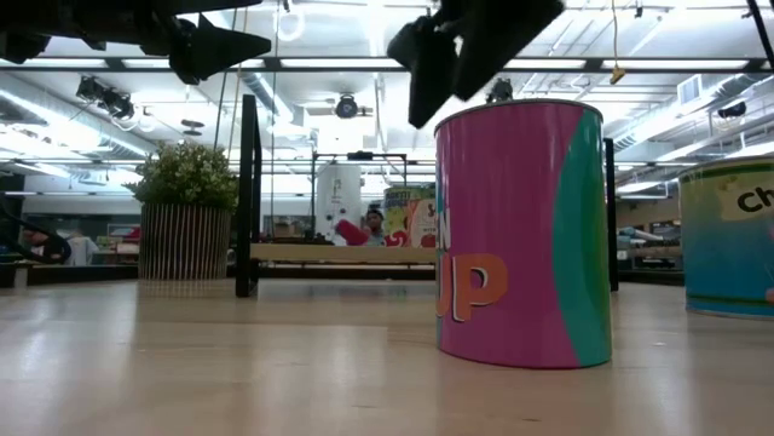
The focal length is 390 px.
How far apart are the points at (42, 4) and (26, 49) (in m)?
0.087
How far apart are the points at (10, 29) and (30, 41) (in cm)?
4.3
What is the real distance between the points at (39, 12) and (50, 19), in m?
0.007
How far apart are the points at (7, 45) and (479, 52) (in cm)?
37.4
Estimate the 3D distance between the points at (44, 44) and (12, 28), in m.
0.062
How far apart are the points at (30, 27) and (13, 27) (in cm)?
1.3
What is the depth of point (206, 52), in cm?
38.3
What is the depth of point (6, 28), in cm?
31.1
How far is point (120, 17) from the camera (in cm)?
30.9
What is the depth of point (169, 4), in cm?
28.1
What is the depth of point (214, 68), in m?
0.390
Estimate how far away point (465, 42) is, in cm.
23.1
